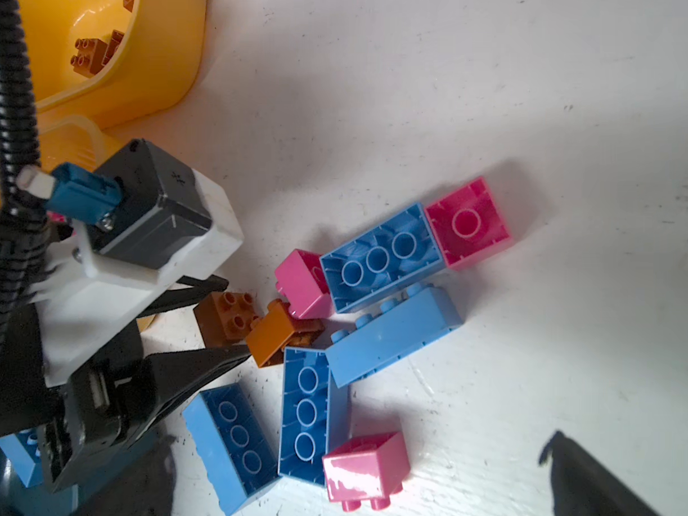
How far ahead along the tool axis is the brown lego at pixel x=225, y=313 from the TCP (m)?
0.132 meters.
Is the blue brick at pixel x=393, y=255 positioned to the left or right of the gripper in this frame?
Confirmed: right.
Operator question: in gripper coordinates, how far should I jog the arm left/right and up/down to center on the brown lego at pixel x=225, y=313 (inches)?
Move the gripper 3.5 inches to the left and 2.2 inches down.
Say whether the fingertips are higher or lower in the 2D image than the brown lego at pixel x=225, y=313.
The fingertips are lower in the 2D image.
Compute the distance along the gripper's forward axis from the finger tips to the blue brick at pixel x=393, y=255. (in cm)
Around 11.3 centimeters to go.
